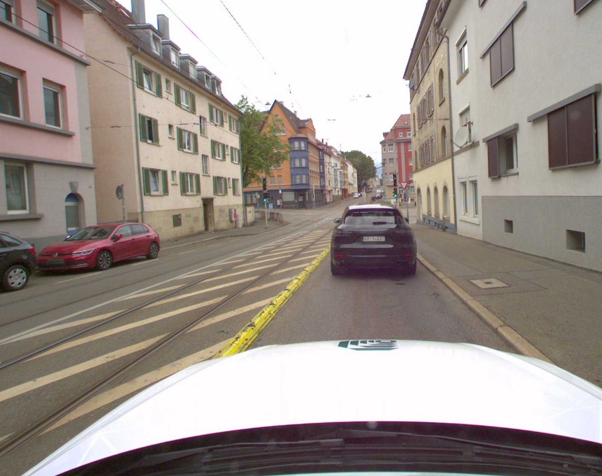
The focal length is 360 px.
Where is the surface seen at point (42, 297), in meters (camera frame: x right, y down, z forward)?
(-5.10, 1.13, 8.42)

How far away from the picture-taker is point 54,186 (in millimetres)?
15717

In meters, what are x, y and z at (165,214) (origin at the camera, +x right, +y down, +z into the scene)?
(-7.86, -1.50, 23.19)

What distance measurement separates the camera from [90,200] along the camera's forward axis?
57.6 feet

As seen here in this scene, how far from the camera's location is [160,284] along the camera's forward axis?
8650mm

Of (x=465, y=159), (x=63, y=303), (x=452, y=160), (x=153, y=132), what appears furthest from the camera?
(x=153, y=132)

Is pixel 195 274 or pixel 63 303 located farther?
pixel 195 274

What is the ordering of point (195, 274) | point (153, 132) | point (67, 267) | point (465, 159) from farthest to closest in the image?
point (153, 132), point (465, 159), point (67, 267), point (195, 274)

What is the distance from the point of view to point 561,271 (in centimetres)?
627

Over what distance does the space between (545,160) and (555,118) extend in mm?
1023

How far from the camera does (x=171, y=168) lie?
24.0 metres

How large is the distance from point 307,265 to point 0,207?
35.7 ft

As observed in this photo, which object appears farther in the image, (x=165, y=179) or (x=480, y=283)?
(x=165, y=179)

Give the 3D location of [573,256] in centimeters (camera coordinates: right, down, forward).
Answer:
(560, 41, 653)

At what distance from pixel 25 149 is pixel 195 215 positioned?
1273cm

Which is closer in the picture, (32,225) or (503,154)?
(503,154)

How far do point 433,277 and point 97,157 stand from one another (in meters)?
19.5

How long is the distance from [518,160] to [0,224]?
16473mm

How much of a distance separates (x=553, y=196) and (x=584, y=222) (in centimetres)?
122

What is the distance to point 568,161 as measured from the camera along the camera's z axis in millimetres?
6301

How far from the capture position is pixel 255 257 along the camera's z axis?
41.3 ft

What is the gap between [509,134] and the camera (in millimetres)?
9705

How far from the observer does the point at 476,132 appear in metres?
12.4
